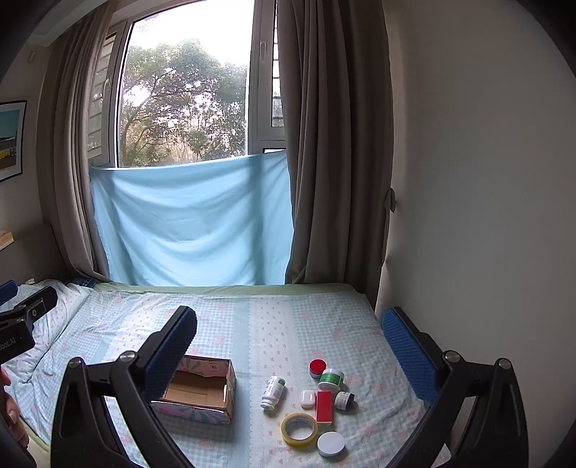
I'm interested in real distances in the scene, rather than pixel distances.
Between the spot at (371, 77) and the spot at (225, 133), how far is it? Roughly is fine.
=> Approximately 31 inches.
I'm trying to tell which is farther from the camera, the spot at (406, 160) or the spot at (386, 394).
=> The spot at (406, 160).
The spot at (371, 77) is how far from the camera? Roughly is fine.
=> Approximately 29 inches.
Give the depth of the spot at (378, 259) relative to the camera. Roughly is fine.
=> Approximately 41 inches.
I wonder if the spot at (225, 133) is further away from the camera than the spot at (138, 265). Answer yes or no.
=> No.
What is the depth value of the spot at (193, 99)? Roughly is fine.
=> Approximately 36 inches.
